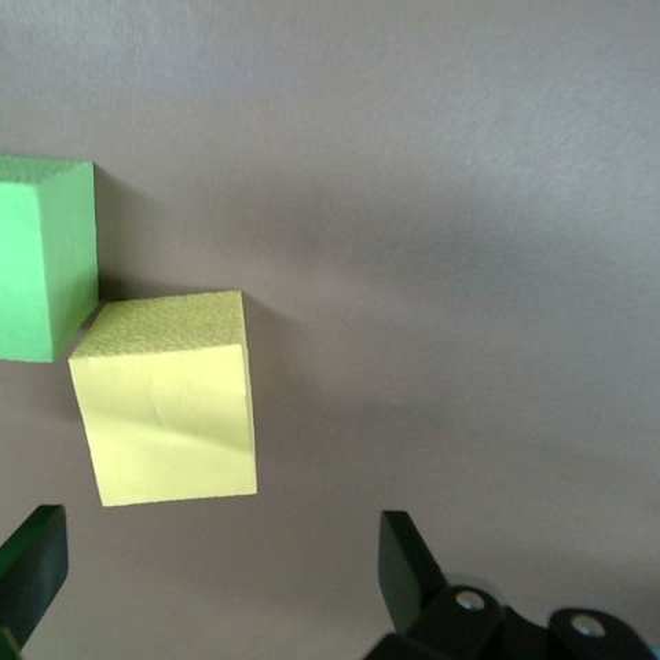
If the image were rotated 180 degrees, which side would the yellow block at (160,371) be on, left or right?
right
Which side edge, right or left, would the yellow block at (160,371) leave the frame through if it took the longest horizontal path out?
right
